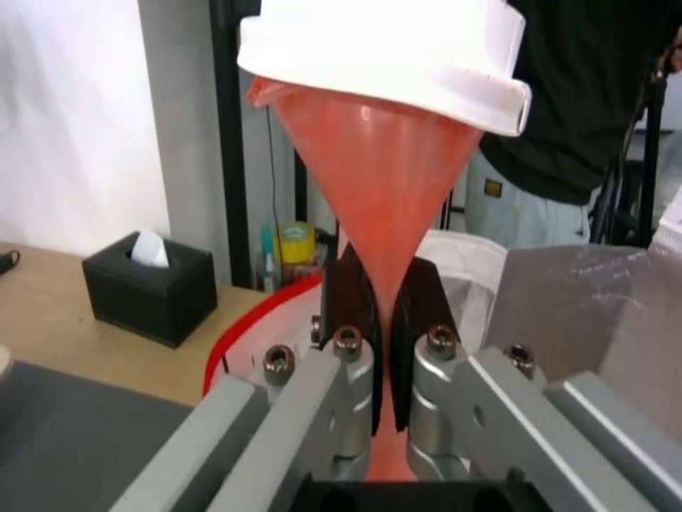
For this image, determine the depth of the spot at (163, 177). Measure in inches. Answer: 28.9
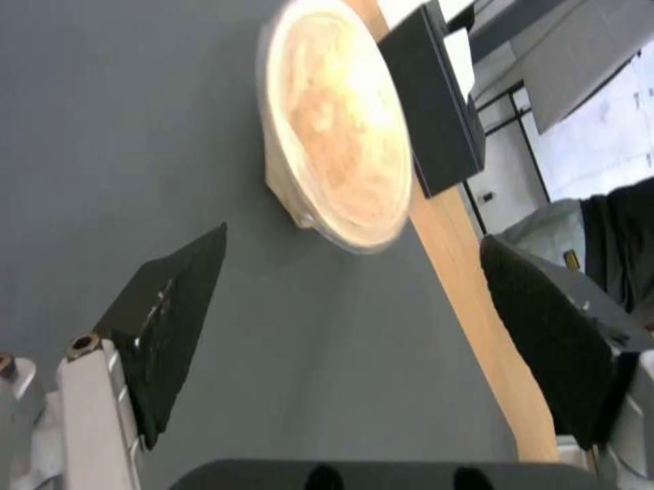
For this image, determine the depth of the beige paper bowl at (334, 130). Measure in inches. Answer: 11.9
